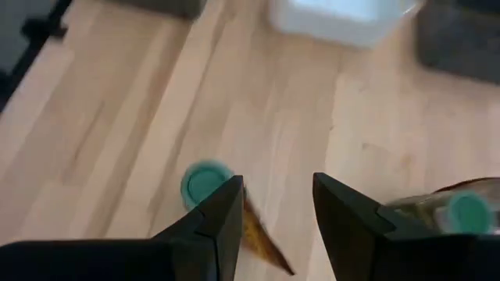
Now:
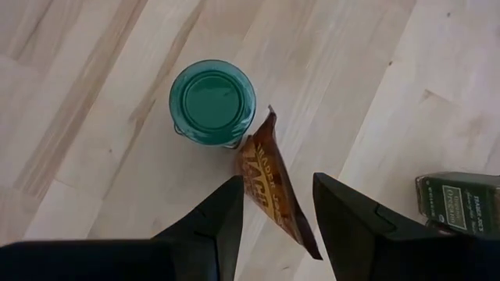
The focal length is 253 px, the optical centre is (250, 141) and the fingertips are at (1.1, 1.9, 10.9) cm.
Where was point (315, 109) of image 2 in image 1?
[285, 173]
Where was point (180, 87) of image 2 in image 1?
[186, 180]
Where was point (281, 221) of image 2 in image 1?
[267, 257]
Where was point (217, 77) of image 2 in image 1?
[208, 171]
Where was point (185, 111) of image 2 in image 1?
[191, 194]
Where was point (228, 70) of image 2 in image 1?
[214, 165]
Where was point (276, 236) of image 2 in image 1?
out of view
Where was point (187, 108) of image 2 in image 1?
[192, 192]
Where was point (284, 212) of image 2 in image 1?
[268, 251]
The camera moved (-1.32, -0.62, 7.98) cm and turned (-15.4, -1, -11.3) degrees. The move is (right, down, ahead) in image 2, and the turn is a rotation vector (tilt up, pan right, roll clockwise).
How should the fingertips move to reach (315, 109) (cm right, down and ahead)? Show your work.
In image 1: (285, 173)
Lens distortion: small
With the camera's turn undone = (285, 173) rotated by (15.4, 1, 11.3) degrees = (289, 112)
Parallax in x = 289 - 315 = -26 px
Pixels from centre = 289 - 250 = 39 px
Depth = (focal length × move right - pixels from centre × move ahead) / parallax = (253 × (-1.32) - 39 × 7.98) / (-26) = (-333.96 - 311.22) / (-26) = -645.18 / (-26) = 24.8 cm
Right of the camera = (x - centre x) × depth / focal length = (315 - 250) × 24.8 / 253 = 6.4 cm
Down from the camera = (y - centre y) × depth / focal length = (109 - 141) × 24.8 / 253 = -3.1 cm
From the fingertips = (right, down, depth) - fingertips = (6.4, -3.1, 24.8) - (1.1, 1.9, 10.9) = (5.3, -5.0, 13.9) cm
Is that point where the fingertips would close? no
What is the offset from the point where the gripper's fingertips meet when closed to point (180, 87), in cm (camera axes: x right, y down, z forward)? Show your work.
In image 1: (186, 180)
Lens distortion: small, but the shift is too small to rely on once the turn is undone
Depth by eye ≈ 12.7 cm
Right of the camera = (x - centre x) × depth / focal length = (180 - 250) × 12.7 / 253 = -3.5 cm
Down from the camera = (y - centre y) × depth / focal length = (87 - 141) × 12.7 / 253 = -2.7 cm
From the fingertips = (right, down, depth) - fingertips = (-3.5, -2.7, 12.7) - (1.1, 1.9, 10.9) = (-4.6, -4.6, 1.8) cm
Is that point where the fingertips would close? no
